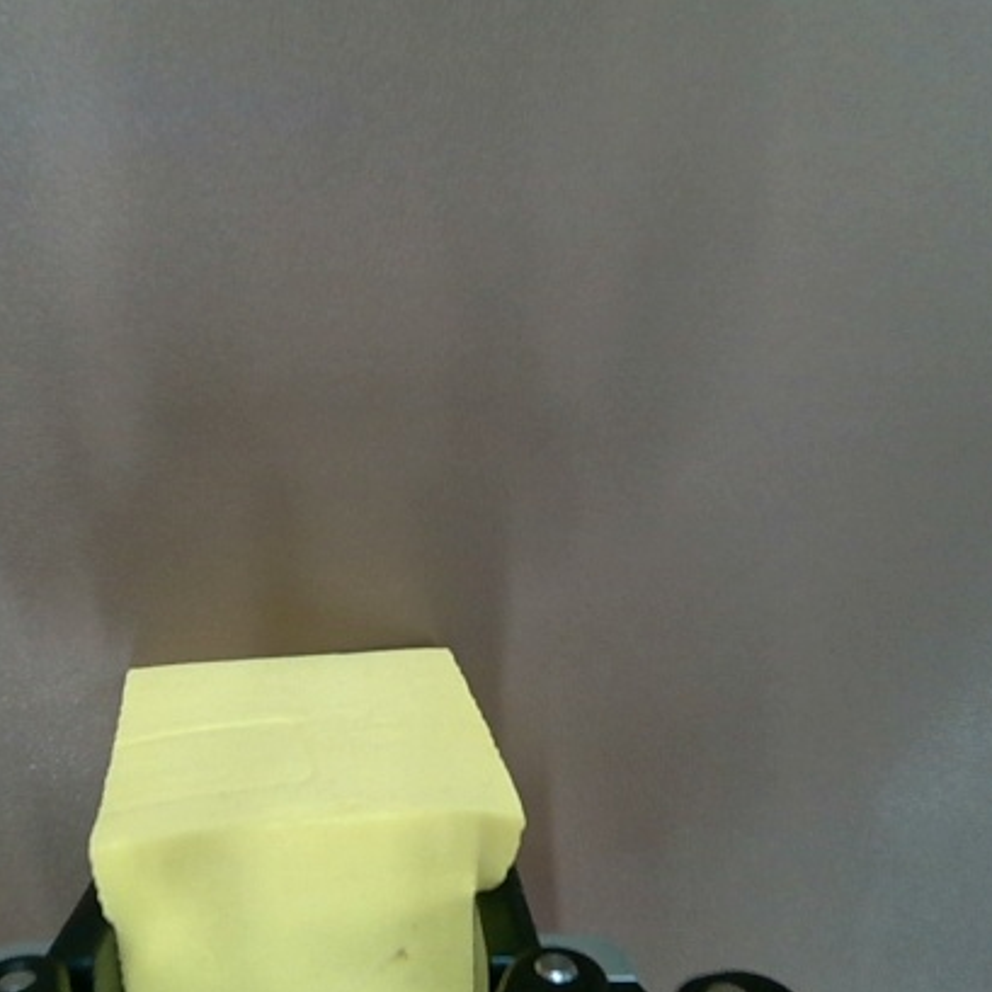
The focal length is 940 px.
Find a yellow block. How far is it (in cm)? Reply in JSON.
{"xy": [309, 816], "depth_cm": 12.5}
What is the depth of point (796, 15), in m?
0.160
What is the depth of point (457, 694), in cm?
16.1
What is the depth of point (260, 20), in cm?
14.7
